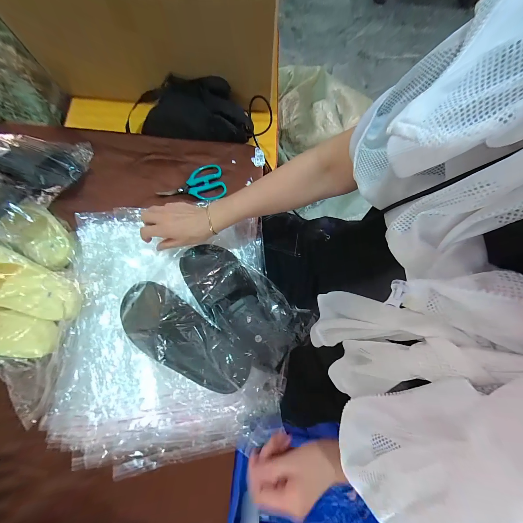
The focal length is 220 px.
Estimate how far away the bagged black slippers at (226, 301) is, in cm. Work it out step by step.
Opposite edges: (130, 288), (245, 382)
Real size across the view: about 26.6 cm
Size in the image = sqrt((245 - 130)^2 + (382 - 288)^2) = 149 px
Depth = focal length * real size / size in the image = 220 * 26.6 / 149 = 39.3 cm
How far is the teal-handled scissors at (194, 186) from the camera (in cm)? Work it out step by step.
Opposite edges: (156, 193), (221, 176)
Real size across the view: about 15.6 cm
Size in the image = sqrt((221 - 156)^2 + (193 - 176)^2) = 67 px
Depth = focal length * real size / size in the image = 220 * 15.6 / 67 = 51.2 cm
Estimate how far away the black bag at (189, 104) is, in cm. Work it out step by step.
Opposite edges: (138, 102), (245, 110)
Real size across the view: about 26.2 cm
Size in the image = sqrt((245 - 138)^2 + (110 - 102)^2) = 107 px
Depth = focal length * real size / size in the image = 220 * 26.2 / 107 = 53.9 cm
